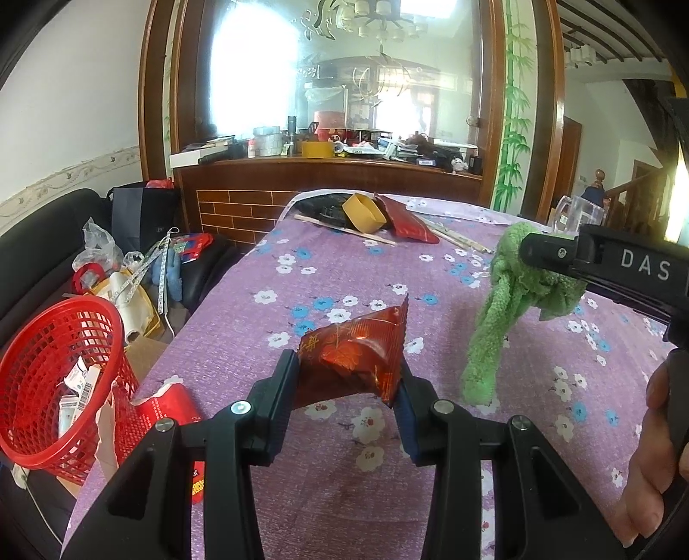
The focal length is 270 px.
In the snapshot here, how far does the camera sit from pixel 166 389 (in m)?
0.142

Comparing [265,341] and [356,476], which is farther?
[265,341]

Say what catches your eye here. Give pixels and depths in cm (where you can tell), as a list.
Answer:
- shiny red wrapper [353, 356]: 10.2 cm
- torn red packet [168, 409]: 12.9 cm
- purple flowered table [345, 267]: 33.6 cm
- cloth [513, 302]: 13.9 cm
- red basket [52, 379]

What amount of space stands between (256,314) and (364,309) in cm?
10.8

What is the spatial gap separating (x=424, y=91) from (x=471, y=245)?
696 mm

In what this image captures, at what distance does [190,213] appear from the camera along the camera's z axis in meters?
0.997

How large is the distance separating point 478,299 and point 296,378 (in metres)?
0.256

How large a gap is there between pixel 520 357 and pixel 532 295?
11.0 centimetres

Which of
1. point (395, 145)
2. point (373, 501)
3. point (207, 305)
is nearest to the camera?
point (373, 501)

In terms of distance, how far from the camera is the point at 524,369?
7.69 inches

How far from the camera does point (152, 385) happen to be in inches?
6.34

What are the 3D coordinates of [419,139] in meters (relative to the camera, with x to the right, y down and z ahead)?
(0.260, -0.498, 0.765)

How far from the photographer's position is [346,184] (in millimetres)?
773

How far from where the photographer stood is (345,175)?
2.489 ft

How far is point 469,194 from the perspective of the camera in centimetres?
73.3

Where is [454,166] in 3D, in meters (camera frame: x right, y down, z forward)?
(0.328, -0.355, 0.671)

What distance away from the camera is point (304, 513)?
106 millimetres
